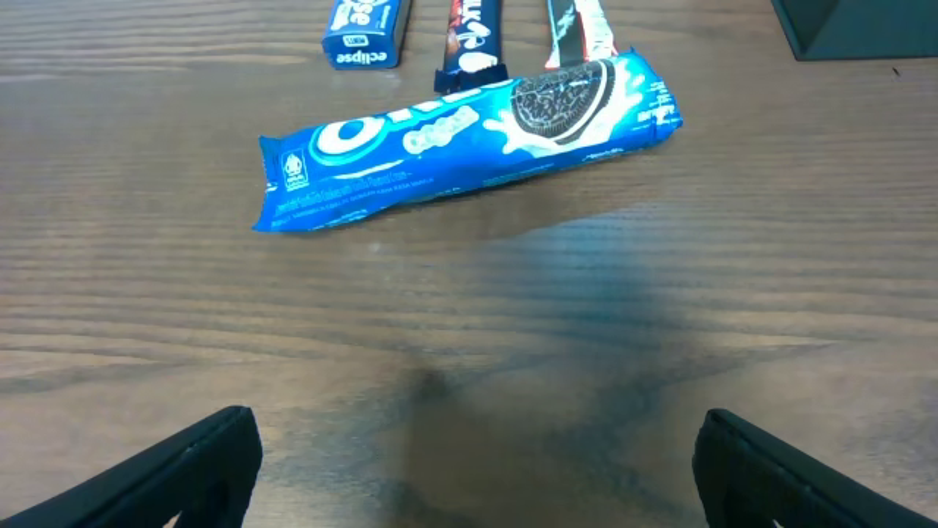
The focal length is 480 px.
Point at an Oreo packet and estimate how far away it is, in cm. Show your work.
Pixel: (516, 129)
Opposite edges: (267, 189), (670, 94)
Size in pixels = √((670 − 267)² + (189 − 94)²) = 414 px
Physical size ≈ 17.0 cm
Distance = focal length × physical size ÷ size in pixels = 480 × 17.0 ÷ 414 = 19.7 cm
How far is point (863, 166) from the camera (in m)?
0.22
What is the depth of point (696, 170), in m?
0.22
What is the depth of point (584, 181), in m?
0.22
